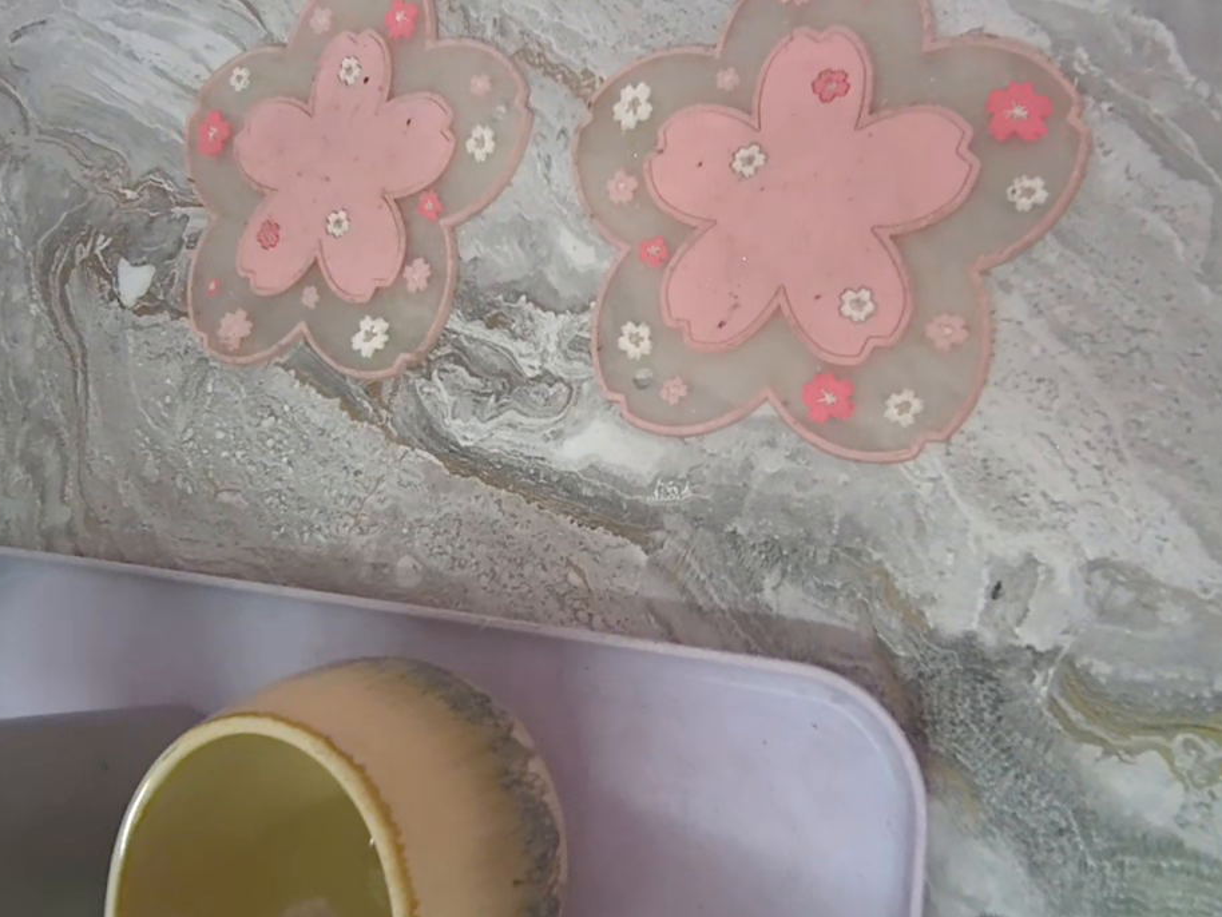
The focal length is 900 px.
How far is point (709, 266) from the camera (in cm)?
28.2
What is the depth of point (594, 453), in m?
0.29
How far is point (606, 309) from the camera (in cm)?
29.2
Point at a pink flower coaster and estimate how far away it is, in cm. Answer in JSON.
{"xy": [816, 171], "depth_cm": 27.4}
